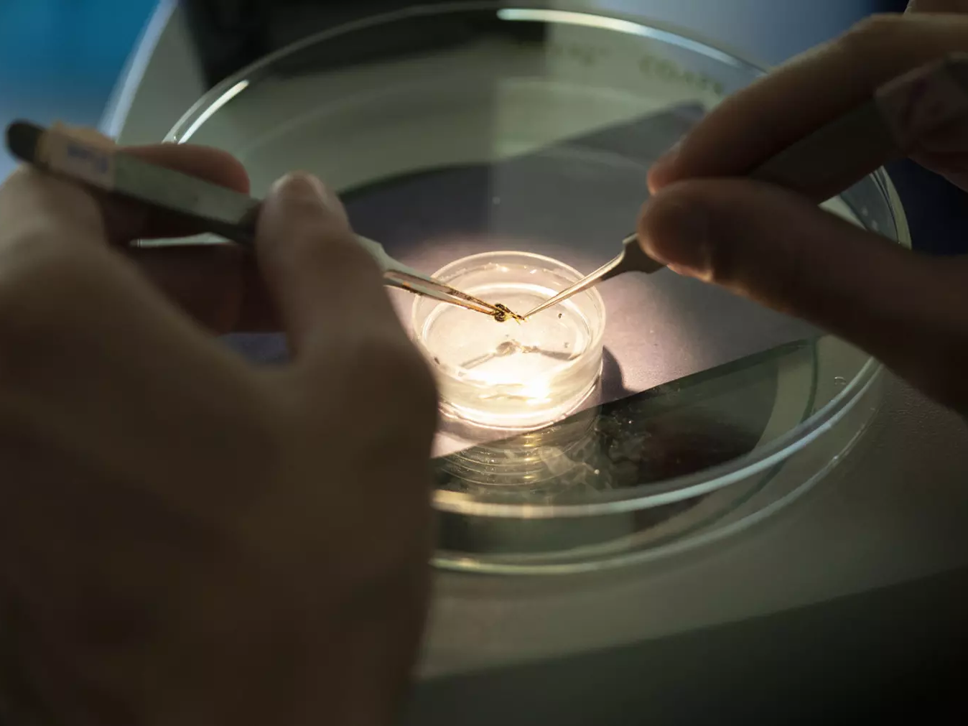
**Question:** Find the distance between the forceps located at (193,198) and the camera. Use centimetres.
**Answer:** 25.4 cm

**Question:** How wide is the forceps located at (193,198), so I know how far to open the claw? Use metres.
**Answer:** 0.008 m

